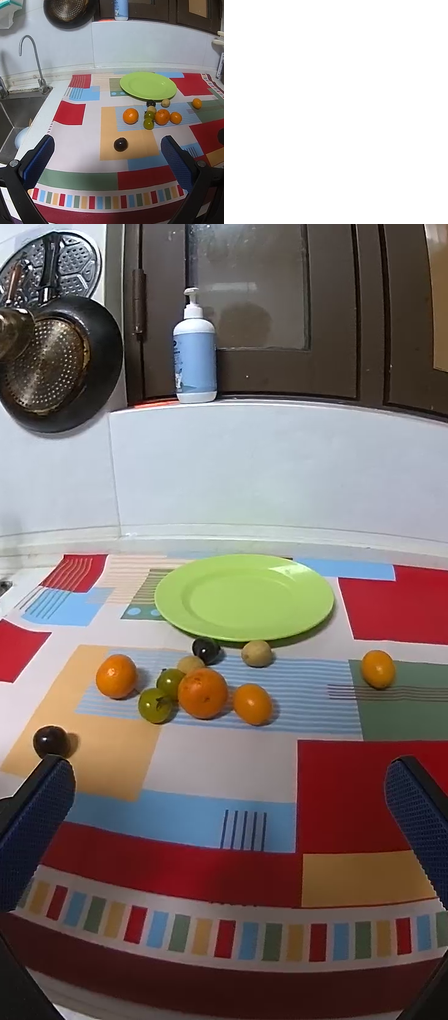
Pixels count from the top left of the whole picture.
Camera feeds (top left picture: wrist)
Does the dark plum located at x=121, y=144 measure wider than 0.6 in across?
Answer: Yes.
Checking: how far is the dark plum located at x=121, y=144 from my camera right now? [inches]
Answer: Around 9.8 in.
